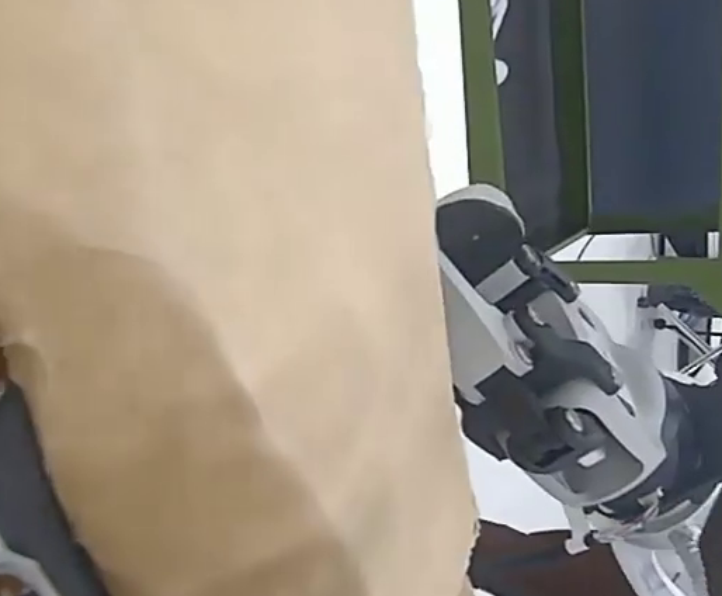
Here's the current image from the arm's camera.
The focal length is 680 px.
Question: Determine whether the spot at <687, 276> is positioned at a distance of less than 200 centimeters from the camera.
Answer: Yes.

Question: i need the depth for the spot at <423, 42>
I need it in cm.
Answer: 47

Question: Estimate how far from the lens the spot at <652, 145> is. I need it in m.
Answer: 1.16

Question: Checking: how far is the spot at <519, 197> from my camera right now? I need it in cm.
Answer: 102

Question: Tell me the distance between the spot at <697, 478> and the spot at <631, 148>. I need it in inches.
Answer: 41

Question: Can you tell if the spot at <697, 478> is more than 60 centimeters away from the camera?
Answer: No.

